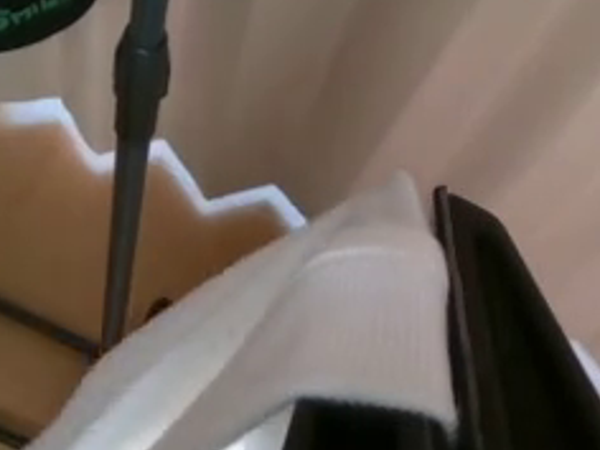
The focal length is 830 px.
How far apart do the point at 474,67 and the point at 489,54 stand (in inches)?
1.25

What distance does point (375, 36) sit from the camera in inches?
40.32

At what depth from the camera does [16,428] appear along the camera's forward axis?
3.840ft

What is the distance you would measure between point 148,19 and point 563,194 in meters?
0.776

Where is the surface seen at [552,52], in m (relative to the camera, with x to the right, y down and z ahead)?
(0.284, -0.194, 0.923)

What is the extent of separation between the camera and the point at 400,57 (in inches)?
40.24

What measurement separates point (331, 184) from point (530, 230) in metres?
0.313

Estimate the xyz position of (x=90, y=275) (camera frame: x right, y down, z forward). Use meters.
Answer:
(-0.319, 0.079, 1.300)

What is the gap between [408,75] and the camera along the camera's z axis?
1.036 m

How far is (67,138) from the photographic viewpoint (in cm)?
139.9

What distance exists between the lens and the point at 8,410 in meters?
1.181

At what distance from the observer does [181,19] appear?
107.9cm

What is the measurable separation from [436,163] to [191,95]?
35.8 centimetres

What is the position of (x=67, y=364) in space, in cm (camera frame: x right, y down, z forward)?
(-33.6, 20.4, 122.7)

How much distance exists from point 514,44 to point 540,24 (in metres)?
0.043

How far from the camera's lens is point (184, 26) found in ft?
3.573

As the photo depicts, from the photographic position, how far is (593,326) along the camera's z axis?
1323mm
